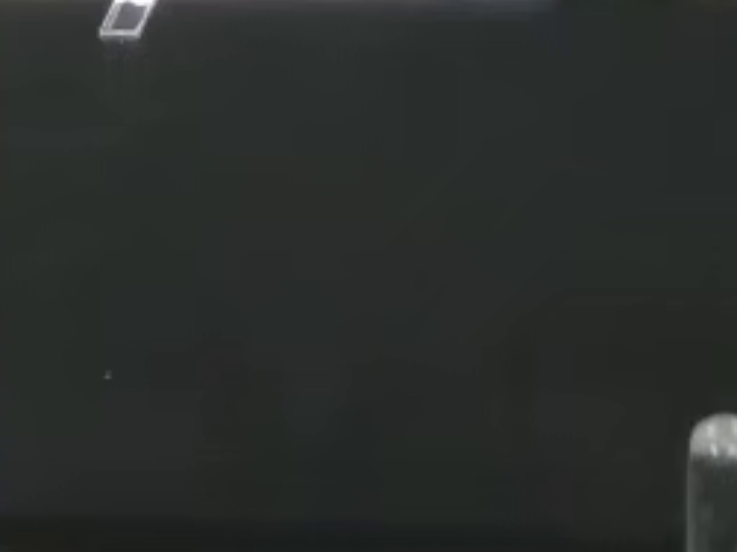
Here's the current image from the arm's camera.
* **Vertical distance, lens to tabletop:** 14.9 inches
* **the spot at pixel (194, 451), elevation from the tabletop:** 0.0 inches
